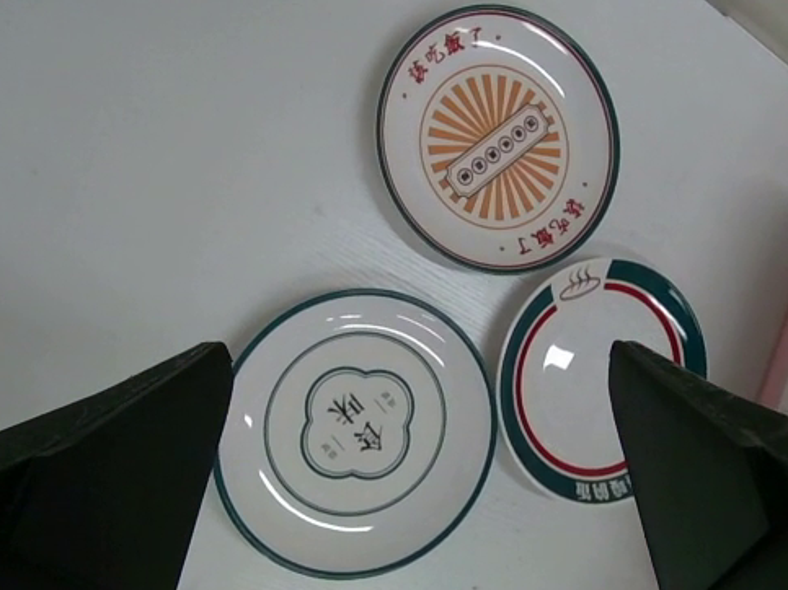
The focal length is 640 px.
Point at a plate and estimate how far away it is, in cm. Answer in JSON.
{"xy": [498, 145], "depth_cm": 43.5}
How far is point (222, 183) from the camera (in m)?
0.377
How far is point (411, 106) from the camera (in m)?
0.411
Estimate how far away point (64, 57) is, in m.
0.348
